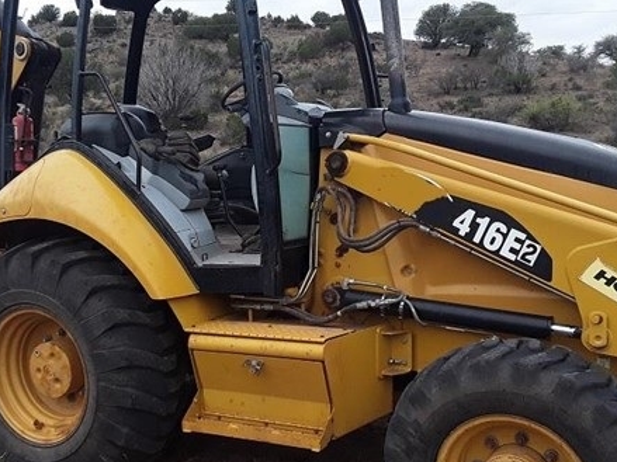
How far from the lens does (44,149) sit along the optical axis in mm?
5153

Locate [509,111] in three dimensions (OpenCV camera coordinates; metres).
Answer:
(5.86, -3.49, 26.56)

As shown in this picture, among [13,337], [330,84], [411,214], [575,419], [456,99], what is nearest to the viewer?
[575,419]

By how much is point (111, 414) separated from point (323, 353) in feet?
3.77

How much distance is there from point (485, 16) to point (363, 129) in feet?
112

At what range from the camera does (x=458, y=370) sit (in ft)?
11.0

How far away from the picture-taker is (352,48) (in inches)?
216

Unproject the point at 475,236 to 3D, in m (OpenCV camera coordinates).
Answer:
(0.68, 0.02, 3.68)

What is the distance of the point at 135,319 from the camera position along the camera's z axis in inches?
164

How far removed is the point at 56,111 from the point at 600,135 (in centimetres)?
1747

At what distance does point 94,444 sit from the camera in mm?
4202

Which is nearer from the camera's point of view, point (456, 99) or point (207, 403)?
point (207, 403)

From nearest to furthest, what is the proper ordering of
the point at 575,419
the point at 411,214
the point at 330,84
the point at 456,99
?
the point at 575,419 → the point at 411,214 → the point at 330,84 → the point at 456,99

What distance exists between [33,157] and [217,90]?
4.12 metres

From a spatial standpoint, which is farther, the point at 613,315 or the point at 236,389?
the point at 236,389

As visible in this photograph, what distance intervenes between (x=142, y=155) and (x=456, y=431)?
211 centimetres

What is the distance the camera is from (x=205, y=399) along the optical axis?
412cm

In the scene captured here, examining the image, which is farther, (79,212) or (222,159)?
(222,159)

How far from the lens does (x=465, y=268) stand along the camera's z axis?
384cm

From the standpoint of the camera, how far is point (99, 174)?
4.36 m

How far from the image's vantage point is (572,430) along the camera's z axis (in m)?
3.14

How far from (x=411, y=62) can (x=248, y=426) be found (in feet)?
88.3

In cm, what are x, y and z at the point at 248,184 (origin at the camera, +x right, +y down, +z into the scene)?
(-34, -26, 498)
